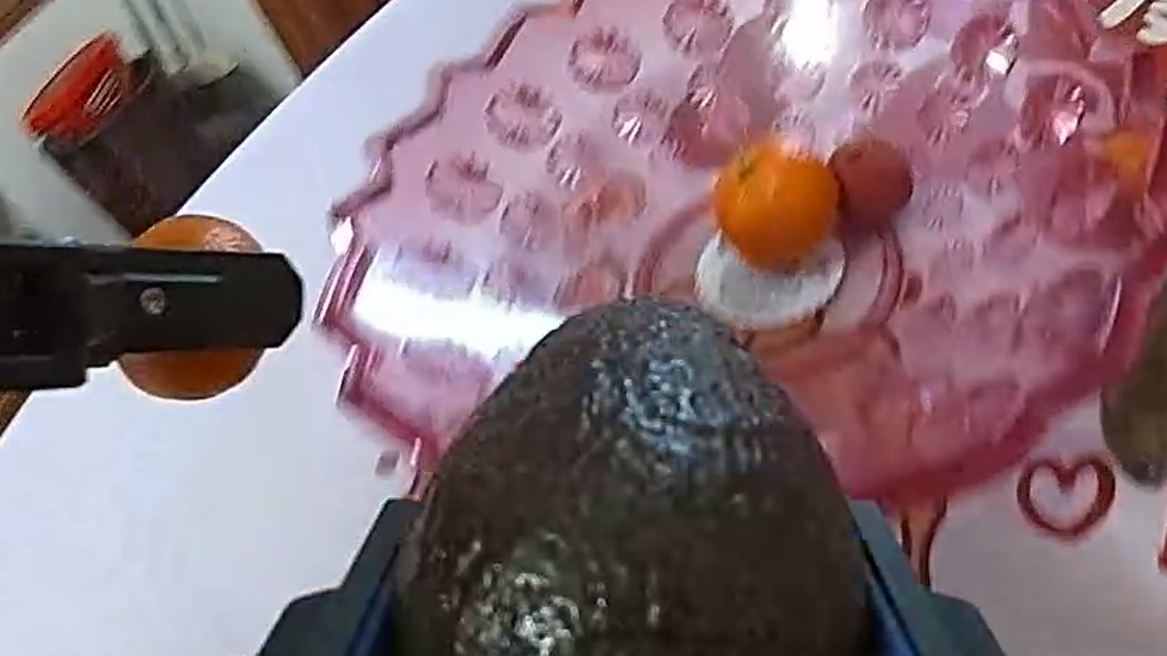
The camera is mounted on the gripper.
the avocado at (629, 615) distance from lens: 0.081m.
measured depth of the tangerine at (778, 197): 0.279m.
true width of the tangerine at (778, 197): 0.041m.
